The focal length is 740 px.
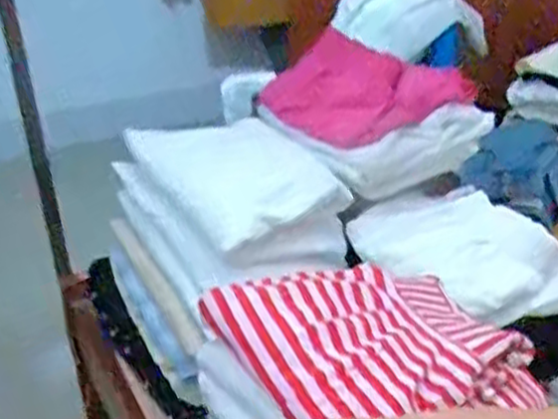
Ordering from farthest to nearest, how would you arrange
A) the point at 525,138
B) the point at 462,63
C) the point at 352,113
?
the point at 462,63 > the point at 525,138 > the point at 352,113

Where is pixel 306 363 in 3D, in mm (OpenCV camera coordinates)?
(21, 118, 567)

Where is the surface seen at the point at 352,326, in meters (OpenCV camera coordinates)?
(0.060, 0.096, 0.605)

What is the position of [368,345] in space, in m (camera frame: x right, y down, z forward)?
(0.071, 0.108, 0.585)

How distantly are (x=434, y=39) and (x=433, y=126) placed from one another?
75.1 cm

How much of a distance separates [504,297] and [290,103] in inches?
14.65

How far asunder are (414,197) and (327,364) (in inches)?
14.29

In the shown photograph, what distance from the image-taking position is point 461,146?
0.899 m

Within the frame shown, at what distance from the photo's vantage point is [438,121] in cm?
86.3

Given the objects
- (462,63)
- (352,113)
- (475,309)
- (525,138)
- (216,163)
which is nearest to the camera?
(475,309)

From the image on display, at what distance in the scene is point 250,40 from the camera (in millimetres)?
1836

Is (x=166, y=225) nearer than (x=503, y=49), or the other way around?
(x=166, y=225)

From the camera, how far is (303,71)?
95.4 centimetres

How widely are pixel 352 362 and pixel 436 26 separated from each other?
44.98 inches

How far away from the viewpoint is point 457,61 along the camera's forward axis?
1.606 meters

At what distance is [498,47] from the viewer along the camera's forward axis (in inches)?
68.93

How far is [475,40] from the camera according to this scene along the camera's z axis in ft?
5.305

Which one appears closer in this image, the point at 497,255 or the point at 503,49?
the point at 497,255

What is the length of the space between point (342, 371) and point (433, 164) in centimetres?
38.7

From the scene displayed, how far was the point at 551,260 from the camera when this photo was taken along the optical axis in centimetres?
78.2

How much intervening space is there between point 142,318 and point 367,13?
1000 millimetres

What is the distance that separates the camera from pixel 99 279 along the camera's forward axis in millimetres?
1029

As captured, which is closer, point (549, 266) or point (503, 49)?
point (549, 266)
